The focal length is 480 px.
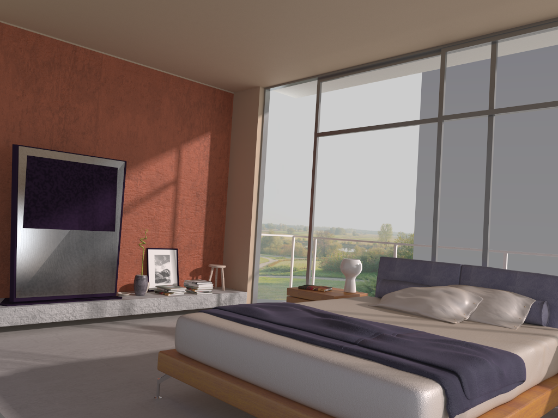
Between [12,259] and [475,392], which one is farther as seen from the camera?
[12,259]

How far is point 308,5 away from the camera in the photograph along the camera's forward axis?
426 centimetres

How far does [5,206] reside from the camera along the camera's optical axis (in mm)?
5080

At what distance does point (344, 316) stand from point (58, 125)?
3978mm

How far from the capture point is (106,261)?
17.7ft

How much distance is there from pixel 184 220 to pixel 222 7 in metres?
3.10

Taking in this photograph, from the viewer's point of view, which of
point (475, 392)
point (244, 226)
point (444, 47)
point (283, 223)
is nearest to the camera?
point (475, 392)

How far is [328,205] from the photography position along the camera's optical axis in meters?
24.0

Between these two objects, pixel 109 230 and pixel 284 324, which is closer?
pixel 284 324

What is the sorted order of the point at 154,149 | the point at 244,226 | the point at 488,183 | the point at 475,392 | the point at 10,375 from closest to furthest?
the point at 475,392, the point at 10,375, the point at 488,183, the point at 154,149, the point at 244,226

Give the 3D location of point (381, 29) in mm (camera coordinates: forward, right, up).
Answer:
(4676, 994, 1737)

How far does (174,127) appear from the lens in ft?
21.4

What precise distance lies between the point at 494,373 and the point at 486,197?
2.58 m

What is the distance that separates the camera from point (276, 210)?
23781mm

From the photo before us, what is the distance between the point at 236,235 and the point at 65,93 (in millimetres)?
2875

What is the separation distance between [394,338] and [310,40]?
11.3 ft

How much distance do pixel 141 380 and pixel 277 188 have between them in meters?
20.4

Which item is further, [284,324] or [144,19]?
[144,19]

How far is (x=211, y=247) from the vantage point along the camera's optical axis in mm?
6965

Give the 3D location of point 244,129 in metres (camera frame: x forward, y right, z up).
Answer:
(6.98, -0.50, 1.15)

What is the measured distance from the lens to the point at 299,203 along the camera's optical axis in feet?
78.4

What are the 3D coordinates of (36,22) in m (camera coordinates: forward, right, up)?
(5.00, -2.51, 1.94)

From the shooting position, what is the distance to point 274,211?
23764 mm
